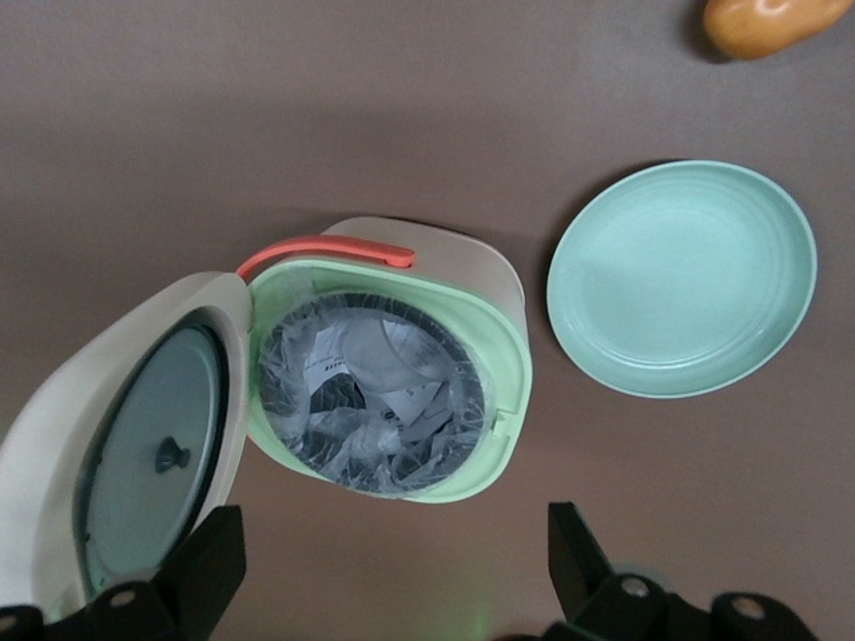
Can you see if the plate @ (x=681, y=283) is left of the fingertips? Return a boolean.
False

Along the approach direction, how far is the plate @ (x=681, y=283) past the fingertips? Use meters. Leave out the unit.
0.280

